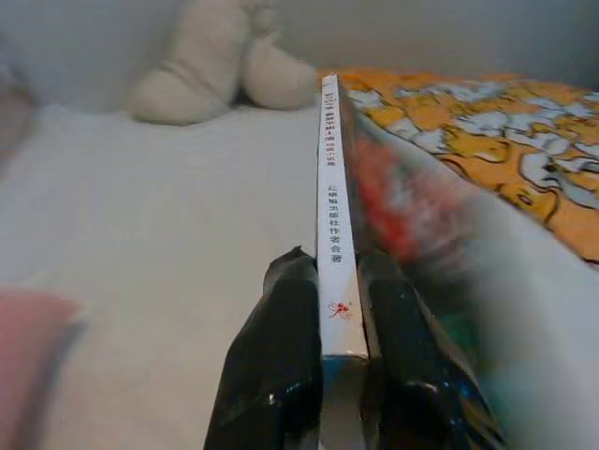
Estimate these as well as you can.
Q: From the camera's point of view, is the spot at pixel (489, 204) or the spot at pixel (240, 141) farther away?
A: spot at pixel (240, 141)
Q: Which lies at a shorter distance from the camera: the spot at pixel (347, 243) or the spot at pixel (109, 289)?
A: spot at pixel (347, 243)
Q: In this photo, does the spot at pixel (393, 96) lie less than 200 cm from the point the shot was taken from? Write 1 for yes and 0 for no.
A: 1
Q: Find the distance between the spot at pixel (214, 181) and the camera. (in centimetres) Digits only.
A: 64
